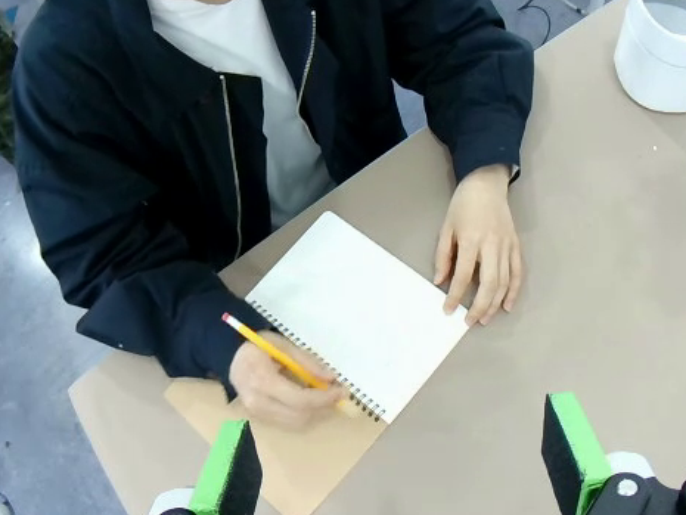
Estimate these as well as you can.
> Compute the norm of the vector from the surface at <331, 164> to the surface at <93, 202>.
30.4 centimetres
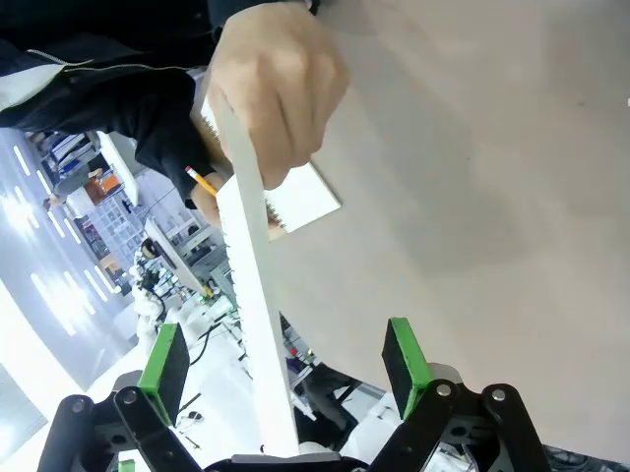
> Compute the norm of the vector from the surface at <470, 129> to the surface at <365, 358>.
47.6 centimetres
